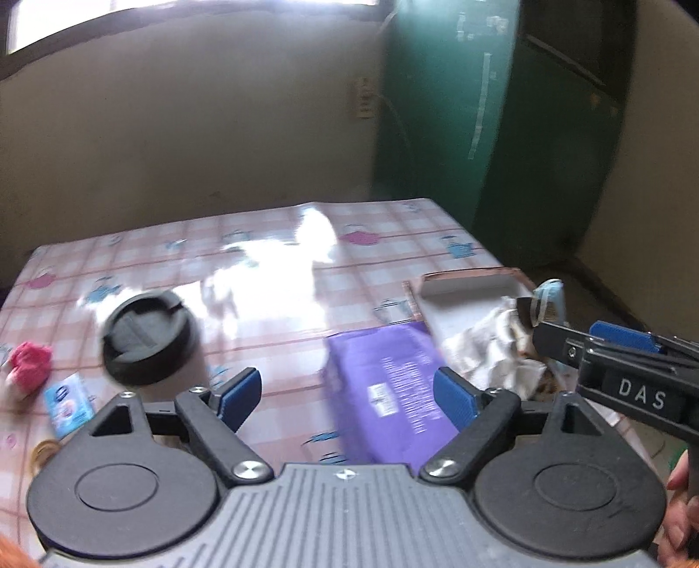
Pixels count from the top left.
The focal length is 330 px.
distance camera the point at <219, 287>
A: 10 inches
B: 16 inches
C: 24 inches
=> B
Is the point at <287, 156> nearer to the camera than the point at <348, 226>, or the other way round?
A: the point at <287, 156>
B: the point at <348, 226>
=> B
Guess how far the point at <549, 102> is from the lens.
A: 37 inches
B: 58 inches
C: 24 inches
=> C
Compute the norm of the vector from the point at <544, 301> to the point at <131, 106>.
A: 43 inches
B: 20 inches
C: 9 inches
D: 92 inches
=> A
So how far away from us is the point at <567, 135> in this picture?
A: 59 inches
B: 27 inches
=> B
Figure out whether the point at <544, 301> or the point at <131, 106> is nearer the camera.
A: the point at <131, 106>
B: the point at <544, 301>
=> B
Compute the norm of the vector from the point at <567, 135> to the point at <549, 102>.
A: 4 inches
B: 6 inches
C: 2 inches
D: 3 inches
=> B
